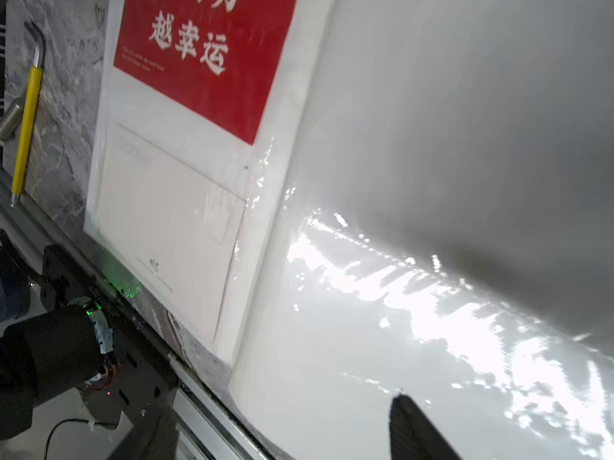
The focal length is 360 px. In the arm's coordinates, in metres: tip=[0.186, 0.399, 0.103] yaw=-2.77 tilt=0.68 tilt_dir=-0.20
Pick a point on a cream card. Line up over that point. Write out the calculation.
Cream card: pixel (165, 229)
Going straight down, the gripper lands at: (382, 323)
Gap right in the picture: about -0.157 m
Gap up in the picture: about 0.022 m
Picture right, in the arm's axes = (cos(yaw), sin(yaw)) = (cos(-2.77), sin(-2.77)) = (-0.932, -0.363)
Picture up, in the arm's axes = (-sin(yaw), cos(yaw)) = (0.363, -0.932)
Move = gap right * picture right + gap up * picture up = -0.157 * (-0.932, -0.363) + 0.022 * (0.363, -0.932) = (0.154, 0.036) m
New position = tip + move = (0.186, 0.399) + (0.154, 0.036) = (0.340, 0.435) m
Length of the move = sqrt(0.154^2 + 0.036^2) = 0.158 m
Lined up already (within 0.02 m)? 0.158 >= 0.02, so no
